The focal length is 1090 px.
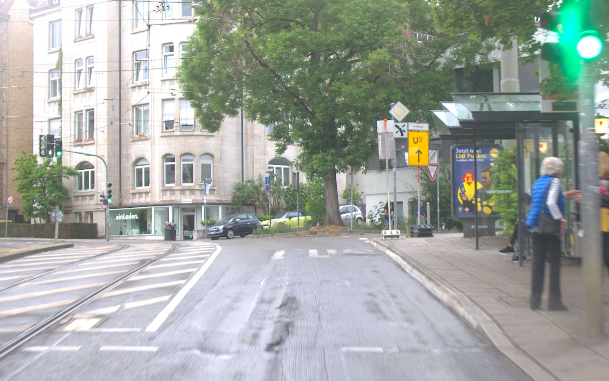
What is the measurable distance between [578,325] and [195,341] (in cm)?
376

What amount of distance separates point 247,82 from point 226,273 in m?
39.2

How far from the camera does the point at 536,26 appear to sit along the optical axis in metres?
15.7

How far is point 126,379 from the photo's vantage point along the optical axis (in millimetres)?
8751

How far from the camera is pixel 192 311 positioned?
12871 mm

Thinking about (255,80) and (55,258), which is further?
(255,80)

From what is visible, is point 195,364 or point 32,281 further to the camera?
point 32,281

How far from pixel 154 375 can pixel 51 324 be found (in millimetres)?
3430

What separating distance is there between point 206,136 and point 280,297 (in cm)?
5794

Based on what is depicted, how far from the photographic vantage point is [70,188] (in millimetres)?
76234

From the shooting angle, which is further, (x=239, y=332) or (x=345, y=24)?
(x=345, y=24)

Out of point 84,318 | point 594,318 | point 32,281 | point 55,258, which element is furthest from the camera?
point 55,258

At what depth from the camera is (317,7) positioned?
154 feet

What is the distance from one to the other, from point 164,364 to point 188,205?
62.3 metres

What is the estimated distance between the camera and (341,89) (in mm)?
46988

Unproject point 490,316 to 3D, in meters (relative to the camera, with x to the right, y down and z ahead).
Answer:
(1.97, 1.34, 11.39)

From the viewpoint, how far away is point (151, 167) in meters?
77.1

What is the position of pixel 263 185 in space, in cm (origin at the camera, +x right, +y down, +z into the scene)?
(-258, -8, 7118)

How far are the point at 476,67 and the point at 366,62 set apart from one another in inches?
279

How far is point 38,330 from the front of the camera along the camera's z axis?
11.5m

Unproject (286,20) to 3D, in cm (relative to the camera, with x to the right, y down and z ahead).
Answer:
(-72, -730, 4810)

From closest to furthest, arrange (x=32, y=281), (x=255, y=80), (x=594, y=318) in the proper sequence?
(x=594, y=318)
(x=32, y=281)
(x=255, y=80)

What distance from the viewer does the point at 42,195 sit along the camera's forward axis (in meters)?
77.0
